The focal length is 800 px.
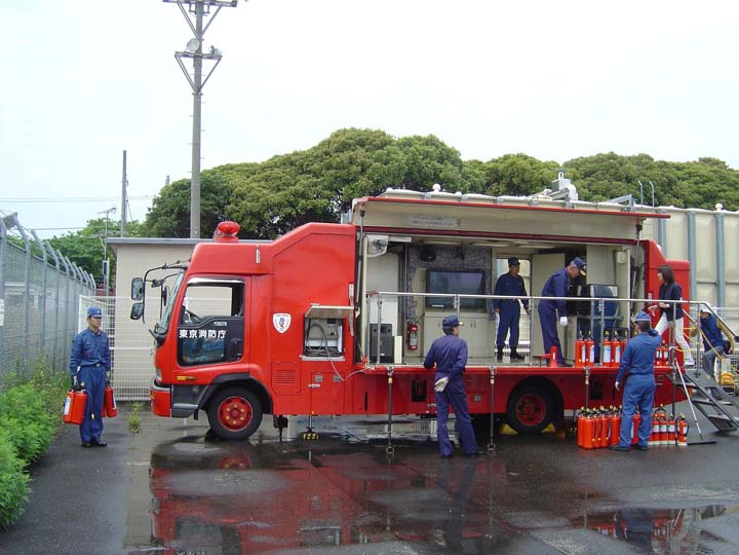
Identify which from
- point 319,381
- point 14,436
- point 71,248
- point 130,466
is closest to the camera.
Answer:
point 14,436

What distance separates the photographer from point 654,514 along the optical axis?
25.9ft

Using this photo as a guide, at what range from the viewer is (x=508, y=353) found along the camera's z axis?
13.6 m

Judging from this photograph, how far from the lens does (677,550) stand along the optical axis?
668 centimetres

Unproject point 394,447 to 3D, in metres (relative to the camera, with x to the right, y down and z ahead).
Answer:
(0.37, 2.49, 11.78)

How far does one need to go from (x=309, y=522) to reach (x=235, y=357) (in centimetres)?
472

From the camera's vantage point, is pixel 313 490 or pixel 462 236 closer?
pixel 313 490

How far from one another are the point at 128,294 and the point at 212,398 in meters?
5.92

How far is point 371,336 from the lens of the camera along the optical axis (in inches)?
479

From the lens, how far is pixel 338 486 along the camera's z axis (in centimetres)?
899

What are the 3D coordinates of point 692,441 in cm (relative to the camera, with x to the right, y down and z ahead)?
(491, 249, 1224)

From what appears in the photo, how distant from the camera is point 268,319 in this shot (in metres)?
11.8

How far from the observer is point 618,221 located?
1338 centimetres

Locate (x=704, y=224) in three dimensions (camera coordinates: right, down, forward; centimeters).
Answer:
(802, -126, 1925)

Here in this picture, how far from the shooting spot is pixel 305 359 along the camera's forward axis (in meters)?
11.8

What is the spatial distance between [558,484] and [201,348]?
5.43 meters

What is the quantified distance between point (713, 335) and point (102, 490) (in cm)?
1213

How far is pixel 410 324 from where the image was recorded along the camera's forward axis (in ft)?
43.7

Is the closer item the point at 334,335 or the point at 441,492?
the point at 441,492

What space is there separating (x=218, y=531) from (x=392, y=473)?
3.25 m

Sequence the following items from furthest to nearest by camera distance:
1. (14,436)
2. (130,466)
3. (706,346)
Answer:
(706,346), (130,466), (14,436)

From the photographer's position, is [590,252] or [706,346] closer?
[590,252]

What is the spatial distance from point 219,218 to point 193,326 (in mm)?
23615
